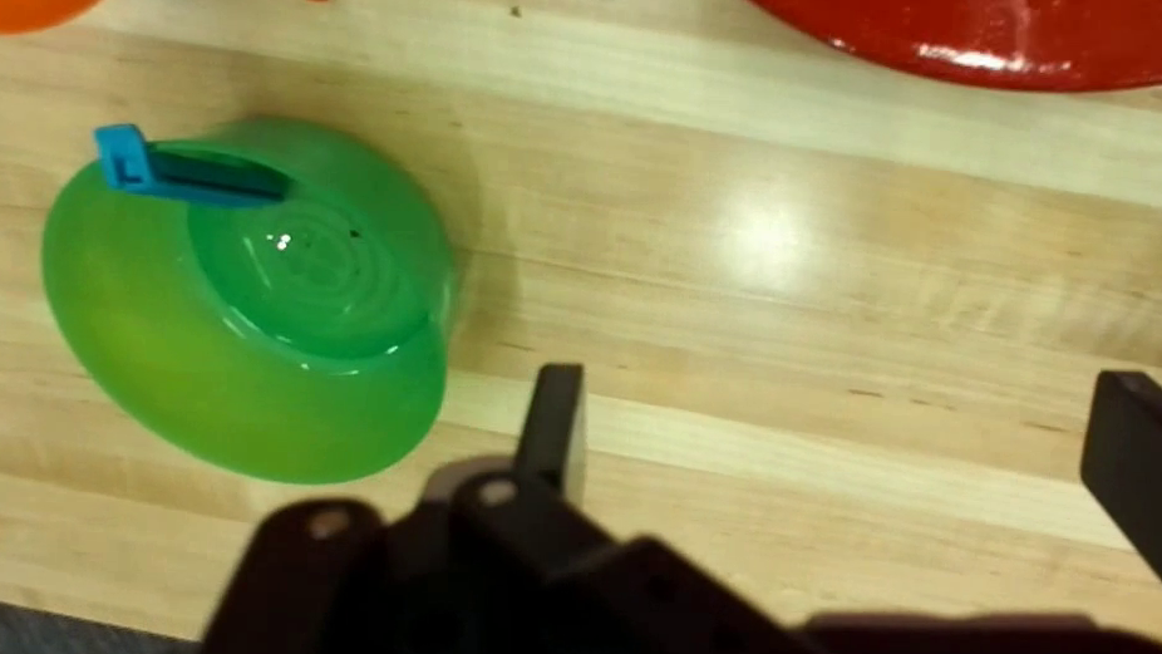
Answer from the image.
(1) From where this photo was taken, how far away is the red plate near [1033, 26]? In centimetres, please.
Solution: about 22 centimetres
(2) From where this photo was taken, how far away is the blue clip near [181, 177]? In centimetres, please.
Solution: about 25 centimetres
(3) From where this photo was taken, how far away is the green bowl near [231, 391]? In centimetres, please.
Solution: about 32 centimetres
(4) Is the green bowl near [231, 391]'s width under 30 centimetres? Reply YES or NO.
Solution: YES
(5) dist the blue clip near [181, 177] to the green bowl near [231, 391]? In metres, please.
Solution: about 0.10 metres
